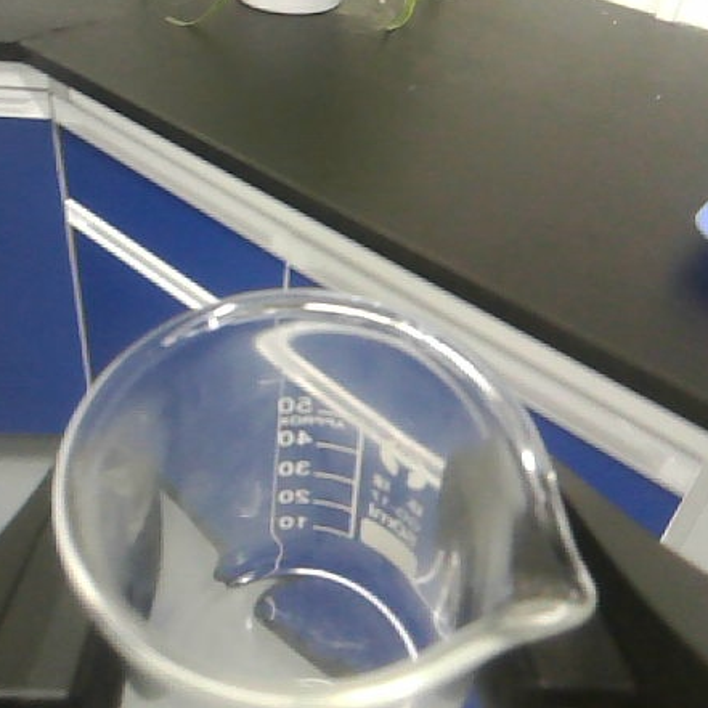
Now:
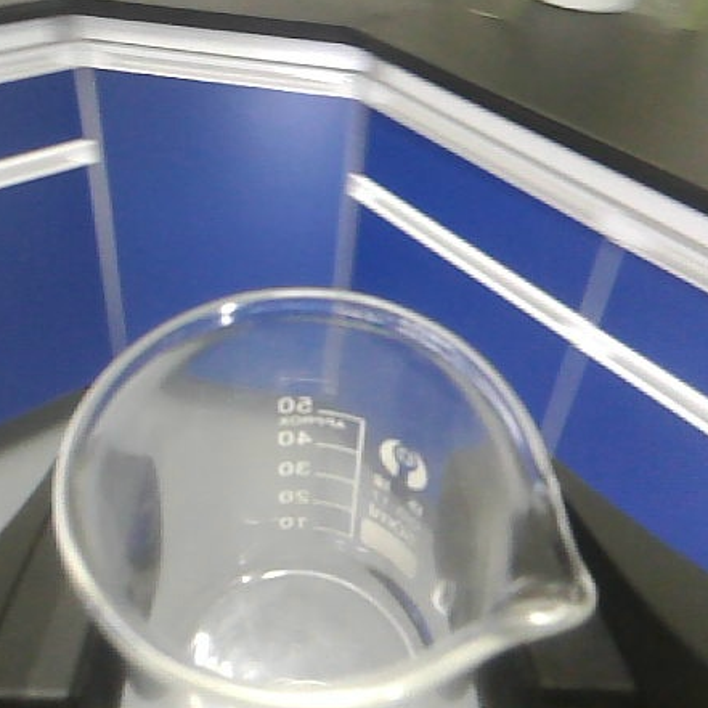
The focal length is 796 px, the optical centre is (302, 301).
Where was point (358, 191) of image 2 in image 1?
[73, 217]
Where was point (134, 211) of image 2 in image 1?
out of view
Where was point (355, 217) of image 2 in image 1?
[75, 244]
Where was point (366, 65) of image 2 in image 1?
[48, 82]
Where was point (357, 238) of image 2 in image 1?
[84, 267]
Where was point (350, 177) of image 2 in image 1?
[66, 202]
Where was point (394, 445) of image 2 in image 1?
moved
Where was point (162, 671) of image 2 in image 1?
on the gripper
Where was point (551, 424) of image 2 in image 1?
hidden
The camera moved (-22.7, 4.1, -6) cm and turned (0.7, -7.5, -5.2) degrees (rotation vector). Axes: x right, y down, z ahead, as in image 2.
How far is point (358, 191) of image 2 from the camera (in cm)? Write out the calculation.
In image 1: (73, 217)
Lens distortion: small
Corrected for the turn = (73, 217) rotated by (-0.7, 7.5, 5.2) degrees = (190, 214)
Disparity in x = 190 - 358 = -168 px
Pixels from centre = 190 - 302 = -112 px
Depth = (focal length * move right - pixels from centre * move ahead) / disparity = (796 * (-22.7) - (-112) * (-6)) / (-168) = (-18069.2 - 672) / (-168) = -18741.2 / (-168) = 111.6 cm
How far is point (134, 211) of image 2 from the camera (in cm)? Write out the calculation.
In image 1: out of view, so can't triangulate
Depth ~ 120.3 cm
